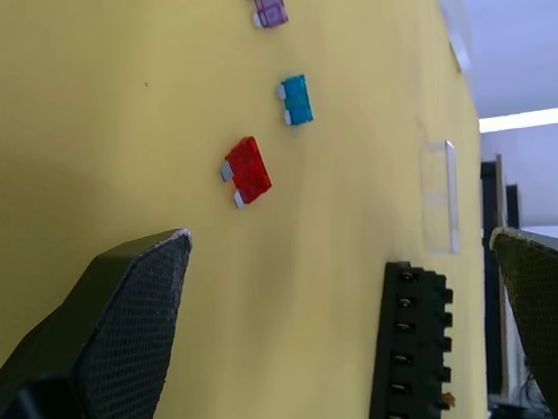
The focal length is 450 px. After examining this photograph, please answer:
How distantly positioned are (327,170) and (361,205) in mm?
43

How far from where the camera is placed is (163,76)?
11.4 centimetres

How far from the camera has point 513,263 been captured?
9.0 centimetres

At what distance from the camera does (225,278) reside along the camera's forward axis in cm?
13.0

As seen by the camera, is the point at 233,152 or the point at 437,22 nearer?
the point at 233,152

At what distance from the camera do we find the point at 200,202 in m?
0.12

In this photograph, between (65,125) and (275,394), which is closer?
(65,125)

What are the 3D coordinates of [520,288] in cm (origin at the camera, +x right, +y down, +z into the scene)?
(4.9, 1.6, 8.7)

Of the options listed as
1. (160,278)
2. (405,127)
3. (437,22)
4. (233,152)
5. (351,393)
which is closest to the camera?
(160,278)

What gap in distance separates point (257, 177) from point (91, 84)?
2.18 inches

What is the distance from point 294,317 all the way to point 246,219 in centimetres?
4.6

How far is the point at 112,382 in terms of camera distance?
6.2 cm

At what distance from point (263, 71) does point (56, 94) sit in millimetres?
81

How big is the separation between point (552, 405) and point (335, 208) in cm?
13.3

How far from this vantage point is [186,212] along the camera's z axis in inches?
4.64

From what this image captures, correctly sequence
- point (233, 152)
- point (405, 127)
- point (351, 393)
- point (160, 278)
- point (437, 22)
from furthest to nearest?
point (437, 22) > point (405, 127) > point (351, 393) > point (233, 152) > point (160, 278)

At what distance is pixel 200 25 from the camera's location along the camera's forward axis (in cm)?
12.8

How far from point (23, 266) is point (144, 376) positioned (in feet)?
0.10

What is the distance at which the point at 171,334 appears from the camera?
0.281 ft

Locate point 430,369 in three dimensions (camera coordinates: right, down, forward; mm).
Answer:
(75, 80, 218)

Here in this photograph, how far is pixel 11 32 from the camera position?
0.08 metres

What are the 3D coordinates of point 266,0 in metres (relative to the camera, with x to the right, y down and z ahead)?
(-0.005, -0.072, 0.150)

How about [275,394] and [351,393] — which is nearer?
[275,394]
